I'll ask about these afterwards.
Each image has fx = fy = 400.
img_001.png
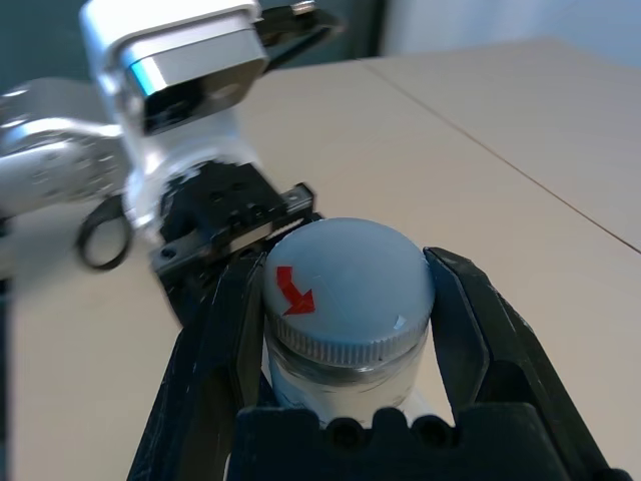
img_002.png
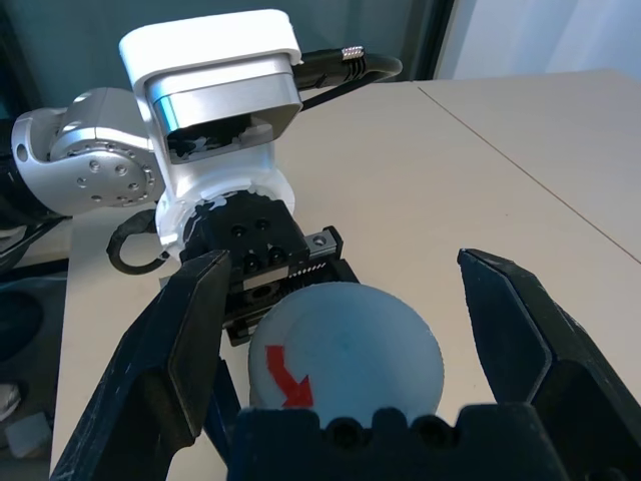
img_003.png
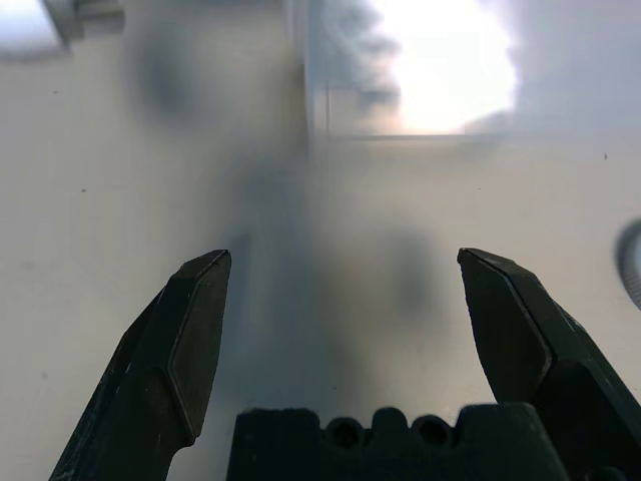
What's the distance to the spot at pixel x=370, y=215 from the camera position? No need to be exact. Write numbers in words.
twenty-one centimetres
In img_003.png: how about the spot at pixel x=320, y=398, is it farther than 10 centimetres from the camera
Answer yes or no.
yes
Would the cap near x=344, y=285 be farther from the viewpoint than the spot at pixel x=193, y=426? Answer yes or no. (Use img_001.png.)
yes
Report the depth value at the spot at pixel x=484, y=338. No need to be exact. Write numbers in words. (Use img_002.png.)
eleven centimetres
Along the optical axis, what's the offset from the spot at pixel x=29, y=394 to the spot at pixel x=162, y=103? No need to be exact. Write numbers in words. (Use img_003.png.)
seven centimetres
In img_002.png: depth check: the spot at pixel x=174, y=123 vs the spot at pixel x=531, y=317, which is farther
the spot at pixel x=174, y=123
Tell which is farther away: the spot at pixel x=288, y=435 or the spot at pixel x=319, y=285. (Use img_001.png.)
the spot at pixel x=319, y=285
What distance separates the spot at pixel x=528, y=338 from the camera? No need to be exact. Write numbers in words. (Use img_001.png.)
eight centimetres
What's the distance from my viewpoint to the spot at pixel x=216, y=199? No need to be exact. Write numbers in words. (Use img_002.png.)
seventeen centimetres
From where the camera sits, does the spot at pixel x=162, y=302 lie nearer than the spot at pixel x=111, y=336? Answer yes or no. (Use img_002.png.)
yes
